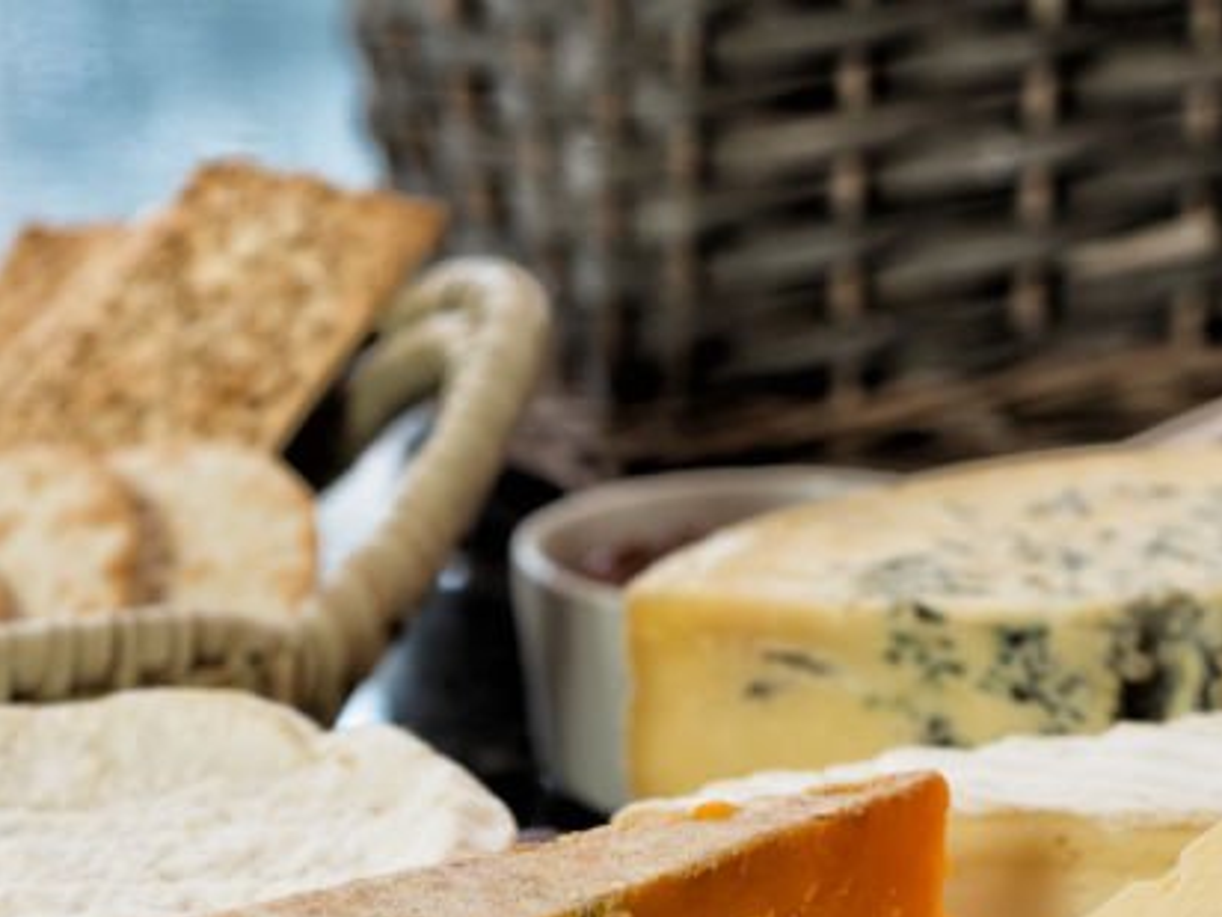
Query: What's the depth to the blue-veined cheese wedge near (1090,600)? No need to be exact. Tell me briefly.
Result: The blue-veined cheese wedge near (1090,600) is at a depth of 65 centimetres.
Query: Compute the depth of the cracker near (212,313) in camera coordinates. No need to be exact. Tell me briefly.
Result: The cracker near (212,313) is at a depth of 71 centimetres.
